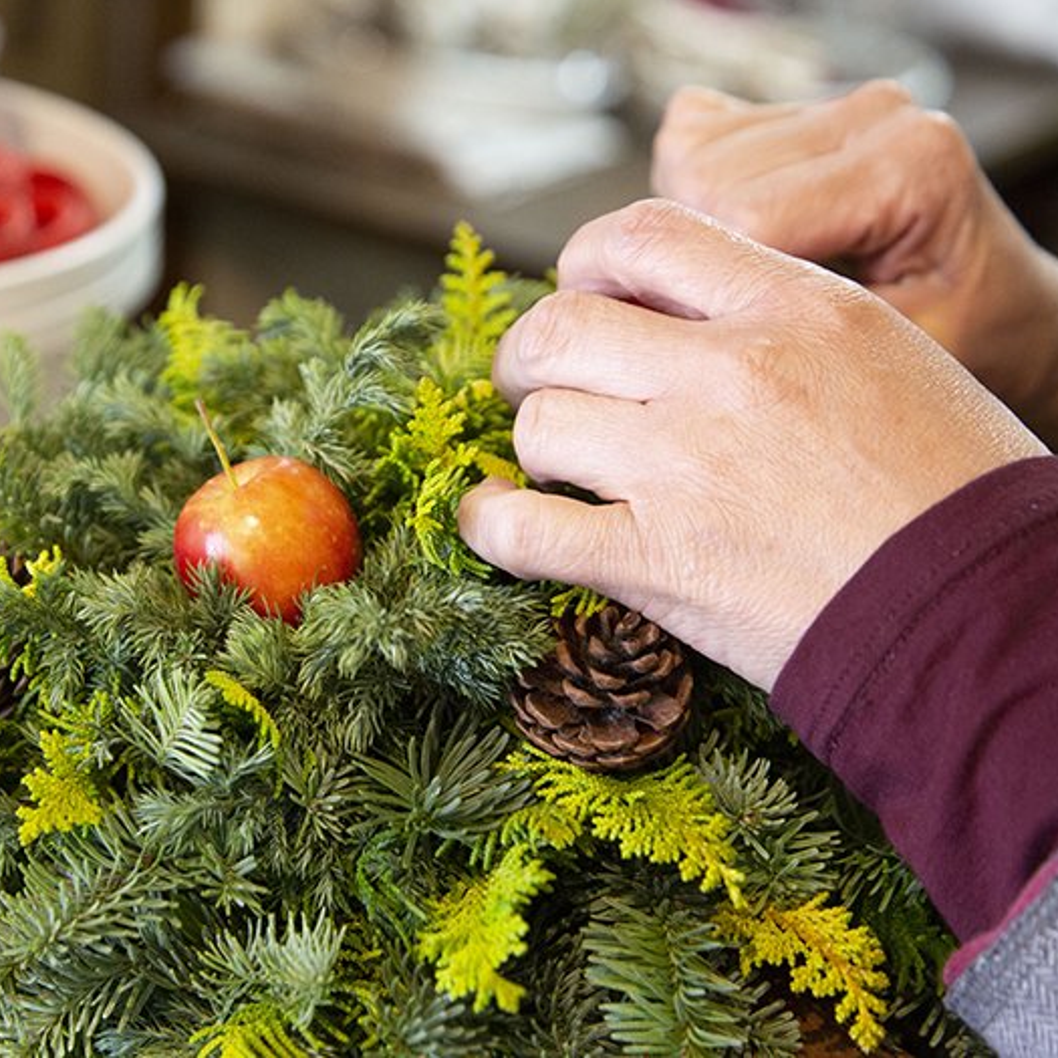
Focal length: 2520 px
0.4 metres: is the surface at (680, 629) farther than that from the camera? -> Yes.
